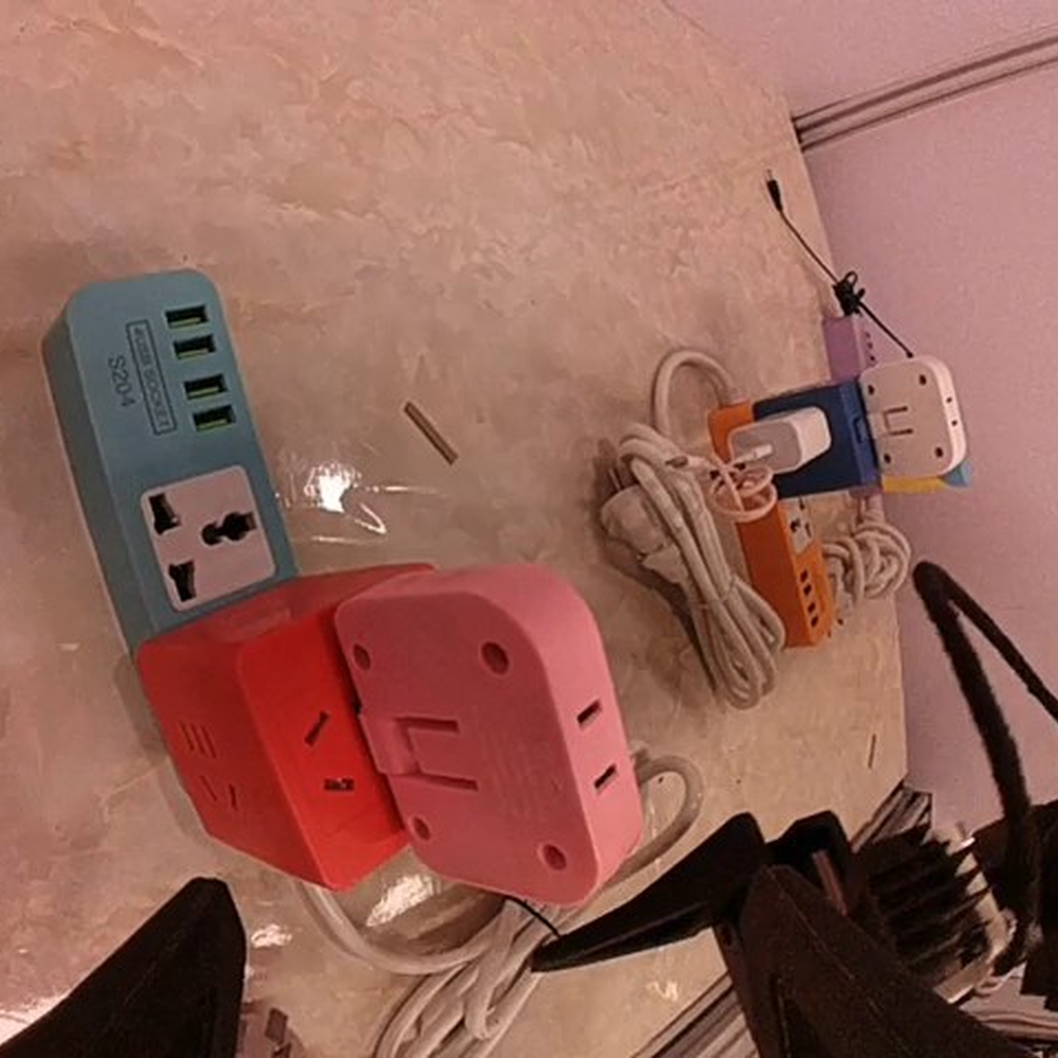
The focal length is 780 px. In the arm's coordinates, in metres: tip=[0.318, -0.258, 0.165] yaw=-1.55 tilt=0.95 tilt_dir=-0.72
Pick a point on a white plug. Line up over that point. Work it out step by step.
White plug: pixel (790, 439)
Where the gripper would land: (121, 778)
Gap right in the picture: about 0.295 m
Gap up in the picture: about 0.145 m
Picture right, in the arm's axes = (cos(yaw), sin(yaw)) = (cos(-1.55), sin(-1.55)) = (0.021, -1.000)
Picture up, in the arm's axes = (-sin(yaw), cos(yaw)) = (1.000, 0.021)
Move = gap right * picture right + gap up * picture up = 0.295 * (0.021, -1.000) + 0.145 * (1.000, 0.021) = (0.151, -0.292) m
New position = tip + move = (0.318, -0.258) + (0.151, -0.292) = (0.469, -0.550) m
Distance to move = sqrt(0.151^2 + (-0.292)^2) = 0.329 m
Already lined up (within 0.02 m)? 0.329 >= 0.02, so no
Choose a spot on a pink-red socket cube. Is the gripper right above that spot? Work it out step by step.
Pink-red socket cube: pixel (490, 717)
Where the gripper would land: (121, 778)
Gap right in the picture: about 0.024 m
Gap up in the picture: about 0.025 m
Picture right, in the arm's axes = (cos(yaw), sin(yaw)) = (cos(-1.55), sin(-1.55)) = (0.021, -1.000)
Picture up, in the arm's axes = (-sin(yaw), cos(yaw)) = (1.000, 0.021)
Move = gap right * picture right + gap up * picture up = 0.024 * (0.021, -1.000) + 0.025 * (1.000, 0.021) = (0.026, -0.023) m
New position = tip + move = (0.318, -0.258) + (0.026, -0.023) = (0.344, -0.281) m
Distance to move = sqrt(0.026^2 + (-0.023)^2) = 0.035 m
Lined up (within 0.02 m)? 0.035 >= 0.02, so no
